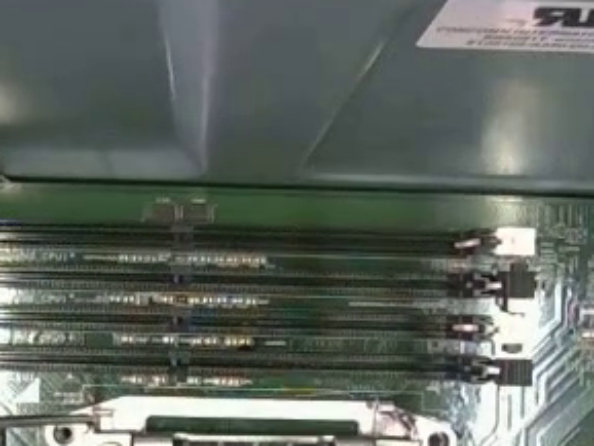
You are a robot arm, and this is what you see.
Seen from the camera, point (186, 157) lies further off than point (391, 75) by about 0.058 metres.
Seen from the camera, point (25, 126) lies further off than point (414, 95) by about 0.030 metres.
Seen from the camera, point (430, 251) lies further off than point (21, 70) by about 0.083 metres.
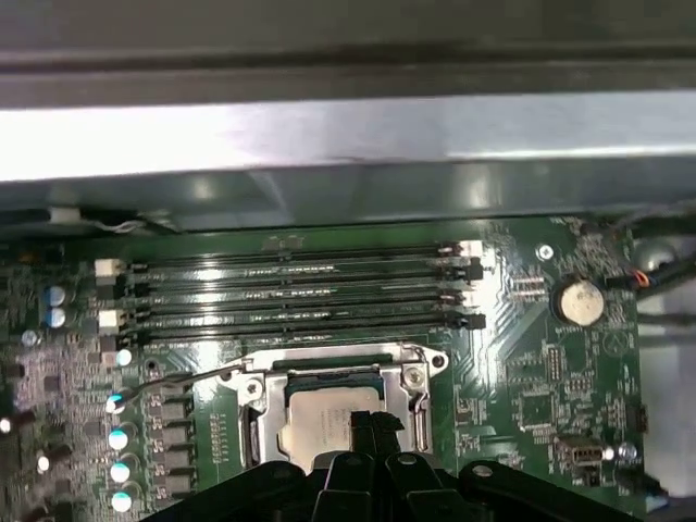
Seen from the camera, point (230, 323) lies further off than point (377, 426) by about 0.043 metres.
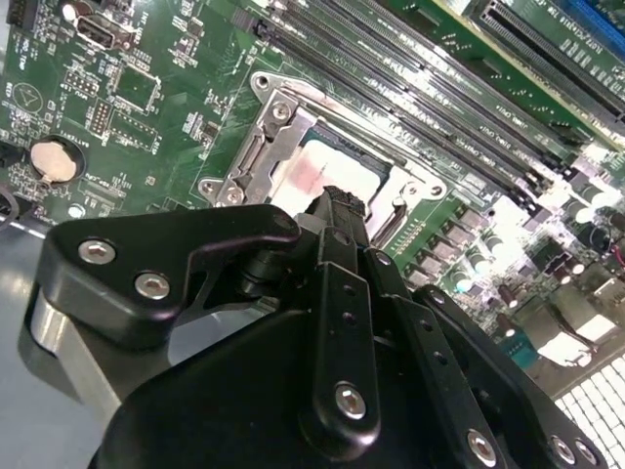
Seen from the camera, point (528, 255) lies further off than point (366, 396) by about 0.138 metres.
